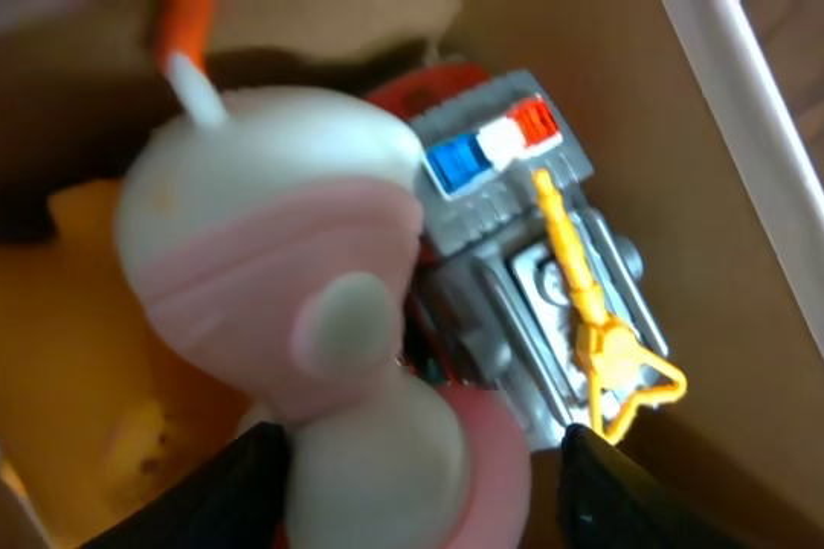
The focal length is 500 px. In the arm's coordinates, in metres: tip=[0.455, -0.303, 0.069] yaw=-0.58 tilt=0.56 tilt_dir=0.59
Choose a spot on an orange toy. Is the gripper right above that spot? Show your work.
Orange toy: at (106, 414)
Going straight down, the gripper lands at: (408, 450)
Offset right in the image ≈ -0.057 m
Offset up in the image ≈ 0.005 m
Image right, in the arm's axes = (cos(yaw), sin(yaw)) = (cos(-0.58), sin(-0.58)) = (0.836, -0.548)
Image up, in the arm's axes = (-sin(yaw), cos(yaw)) = (0.548, 0.836)
Move = offset right × image right + offset up × image up = -0.057 × (0.836, -0.548) + 0.005 × (0.548, 0.836) = (-0.045, 0.035) m
Target = tip + move = (0.455, -0.303) + (-0.045, 0.035) = (0.410, -0.268) m
Length of the move = √((-0.045)² + 0.035²) = 0.057 m
Lined up (within 0.02 m)? 0.057 ≥ 0.02, so no
